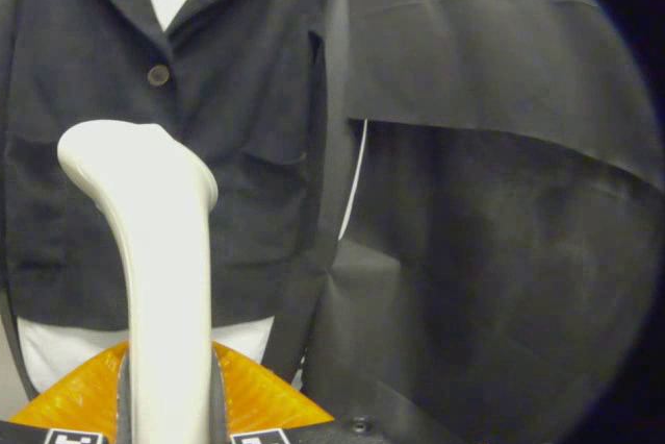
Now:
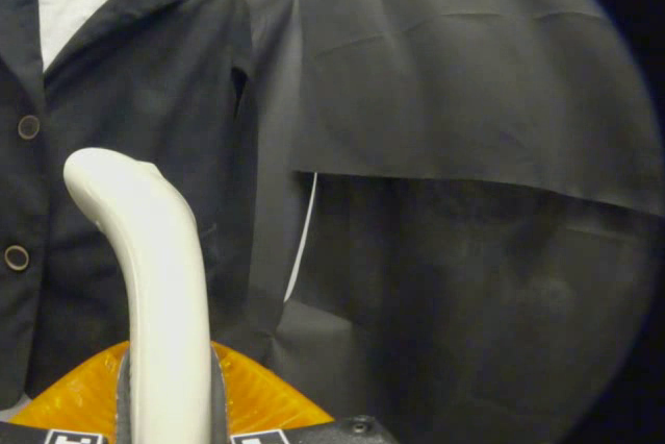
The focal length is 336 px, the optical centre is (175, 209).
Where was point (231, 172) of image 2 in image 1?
[312, 115]
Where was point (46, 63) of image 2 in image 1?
[164, 23]
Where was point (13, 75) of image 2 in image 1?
[139, 33]
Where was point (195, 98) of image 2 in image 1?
[285, 56]
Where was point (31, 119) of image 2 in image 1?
[160, 68]
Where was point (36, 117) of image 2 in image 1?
[166, 66]
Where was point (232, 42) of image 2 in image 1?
[306, 11]
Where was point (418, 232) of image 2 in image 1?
[458, 178]
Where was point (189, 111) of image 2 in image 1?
[282, 66]
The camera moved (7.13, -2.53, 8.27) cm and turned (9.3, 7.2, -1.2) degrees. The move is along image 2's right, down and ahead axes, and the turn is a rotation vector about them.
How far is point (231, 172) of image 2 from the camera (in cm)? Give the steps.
In image 1: (312, 115)
Lens distortion: too large to triangulate
Depth ≈ 36.6 cm
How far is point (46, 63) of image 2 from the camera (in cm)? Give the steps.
In image 1: (164, 23)
Lens distortion: too large to triangulate
Depth ≈ 27.6 cm
